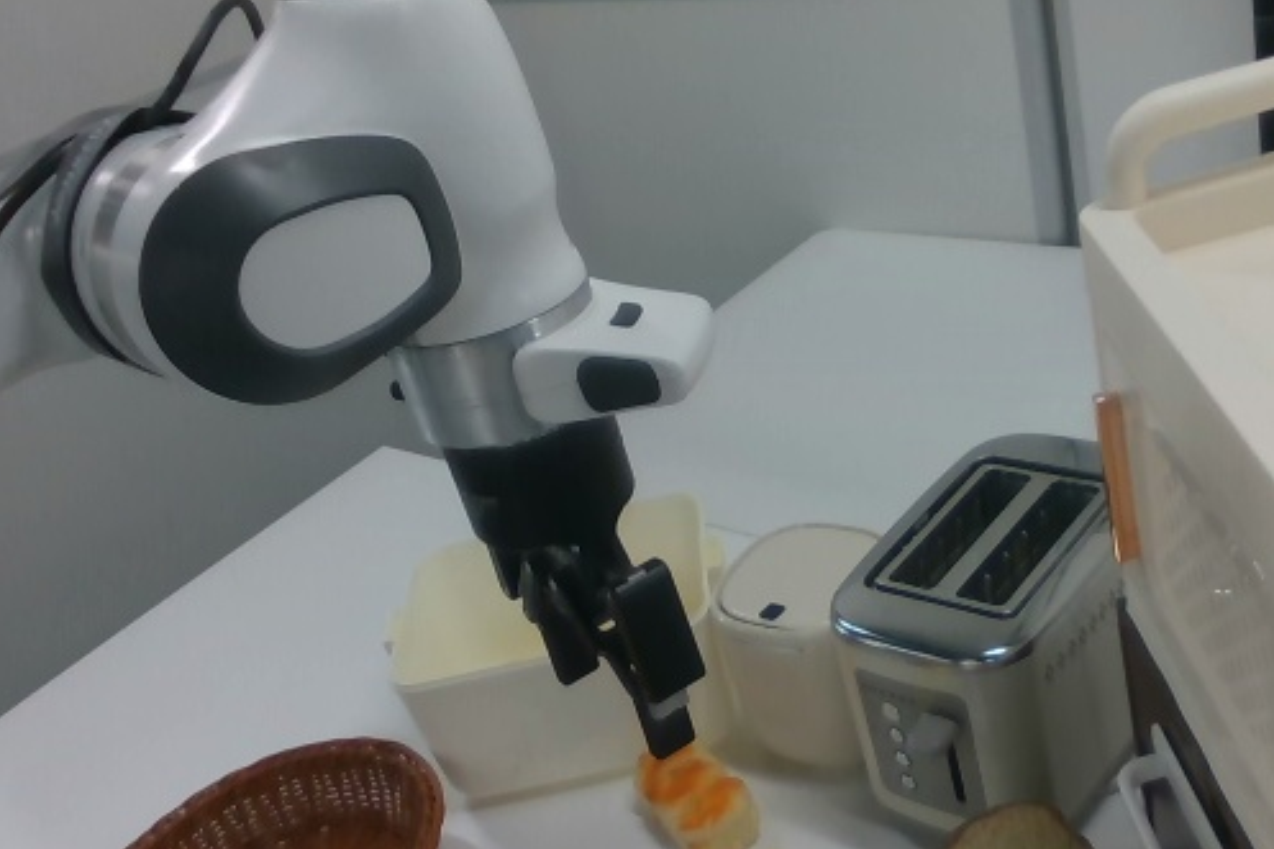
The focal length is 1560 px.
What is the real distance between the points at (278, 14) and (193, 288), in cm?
11.5
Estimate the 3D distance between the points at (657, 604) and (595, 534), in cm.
4.1
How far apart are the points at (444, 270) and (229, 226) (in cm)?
8.2
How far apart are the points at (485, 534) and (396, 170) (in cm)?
17.4
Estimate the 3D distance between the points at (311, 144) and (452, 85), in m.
0.057
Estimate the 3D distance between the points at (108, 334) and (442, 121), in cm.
14.5
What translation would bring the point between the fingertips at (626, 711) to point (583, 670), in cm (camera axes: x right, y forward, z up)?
-2.5, 3.2, 1.7
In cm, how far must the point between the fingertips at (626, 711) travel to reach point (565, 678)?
4.5
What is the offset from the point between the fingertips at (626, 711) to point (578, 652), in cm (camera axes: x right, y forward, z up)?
-2.7, 2.7, 2.6
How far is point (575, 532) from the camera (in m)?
0.656
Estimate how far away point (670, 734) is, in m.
0.691
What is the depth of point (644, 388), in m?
0.613
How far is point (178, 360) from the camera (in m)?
0.532
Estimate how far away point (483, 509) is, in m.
0.654
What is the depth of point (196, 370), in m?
0.534
